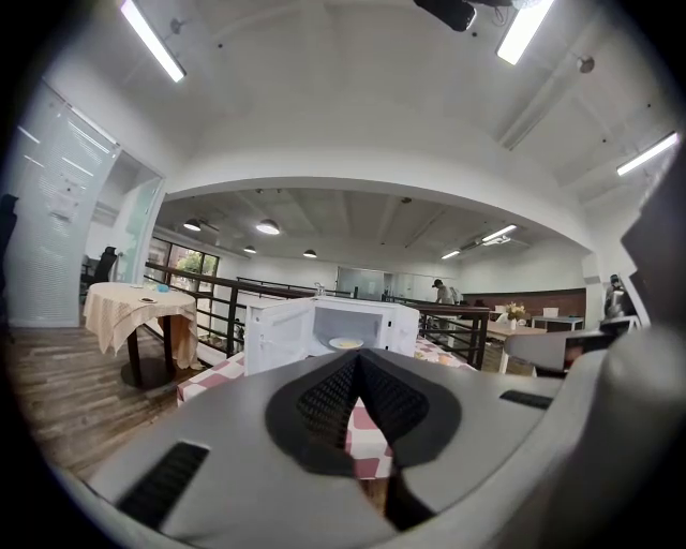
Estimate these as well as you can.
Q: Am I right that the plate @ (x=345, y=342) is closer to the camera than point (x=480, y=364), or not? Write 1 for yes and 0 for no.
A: 1
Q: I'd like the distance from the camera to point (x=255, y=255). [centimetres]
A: 459.5cm
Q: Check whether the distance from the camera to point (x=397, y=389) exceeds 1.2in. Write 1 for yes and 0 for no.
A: 1
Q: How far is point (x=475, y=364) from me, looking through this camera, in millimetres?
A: 1318mm
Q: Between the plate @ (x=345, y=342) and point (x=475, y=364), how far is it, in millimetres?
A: 1648mm
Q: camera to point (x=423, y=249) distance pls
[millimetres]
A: 4596mm
